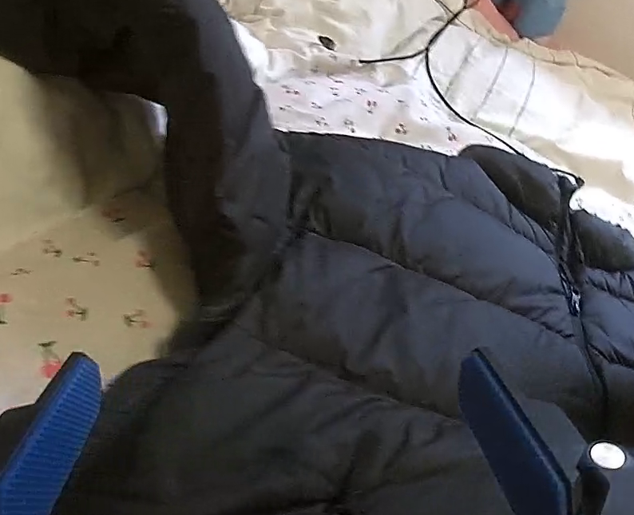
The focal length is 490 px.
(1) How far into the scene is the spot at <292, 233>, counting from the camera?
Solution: 0.256 metres.
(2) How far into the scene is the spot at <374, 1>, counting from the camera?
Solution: 0.590 metres.
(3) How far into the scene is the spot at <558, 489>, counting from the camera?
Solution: 0.069 metres.
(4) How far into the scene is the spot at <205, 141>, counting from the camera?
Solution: 0.200 metres.
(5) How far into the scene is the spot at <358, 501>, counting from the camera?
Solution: 0.165 metres.
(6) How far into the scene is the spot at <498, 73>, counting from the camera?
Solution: 0.660 metres.
